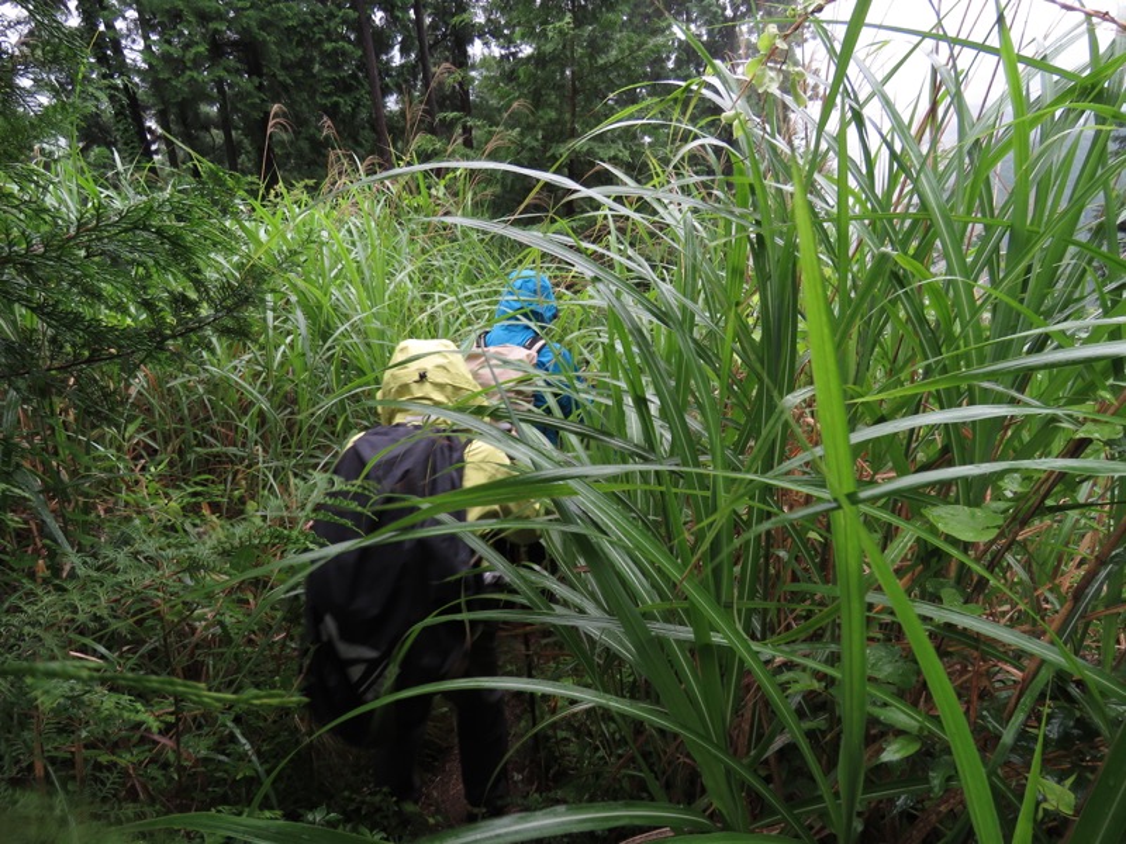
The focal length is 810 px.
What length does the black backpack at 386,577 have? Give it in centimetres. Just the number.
66.3
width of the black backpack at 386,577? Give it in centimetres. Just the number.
33.5
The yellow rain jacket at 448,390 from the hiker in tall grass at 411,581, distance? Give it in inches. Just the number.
19.1
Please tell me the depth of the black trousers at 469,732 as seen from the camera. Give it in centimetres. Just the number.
186.7
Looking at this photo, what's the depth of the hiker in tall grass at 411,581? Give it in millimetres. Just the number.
1678
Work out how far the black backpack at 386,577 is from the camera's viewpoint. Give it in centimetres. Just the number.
168.2
